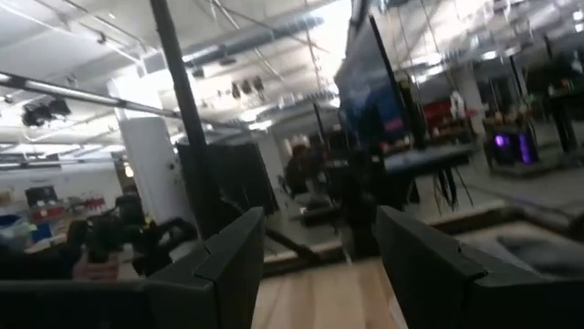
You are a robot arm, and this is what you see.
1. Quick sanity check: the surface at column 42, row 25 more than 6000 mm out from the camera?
No.
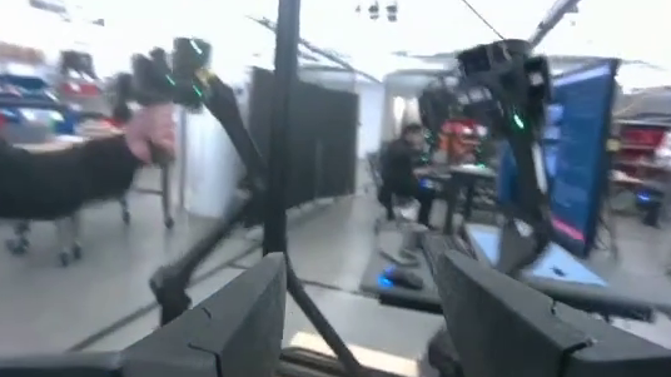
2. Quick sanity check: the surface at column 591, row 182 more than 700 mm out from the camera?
Yes.
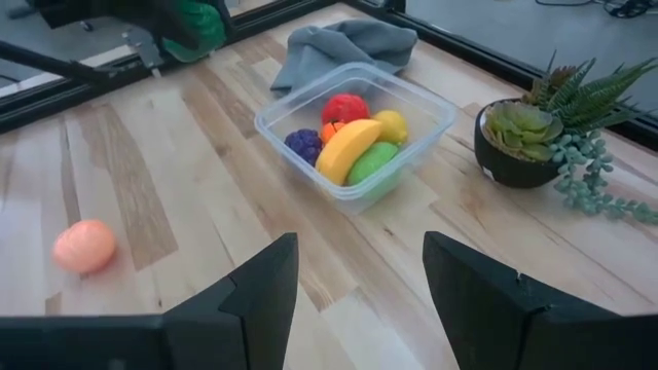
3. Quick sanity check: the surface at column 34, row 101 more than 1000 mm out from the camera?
No.
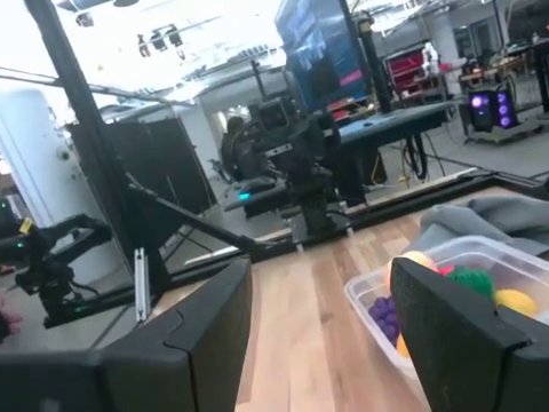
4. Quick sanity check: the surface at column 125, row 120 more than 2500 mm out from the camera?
Yes.
